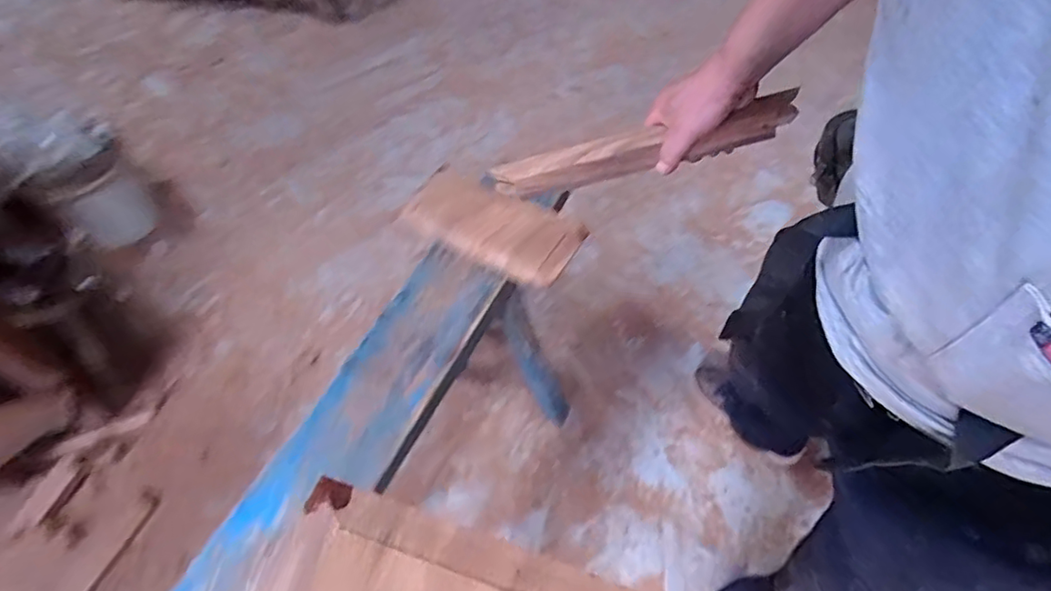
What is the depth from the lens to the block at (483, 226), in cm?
91.2
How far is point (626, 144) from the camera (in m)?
0.598
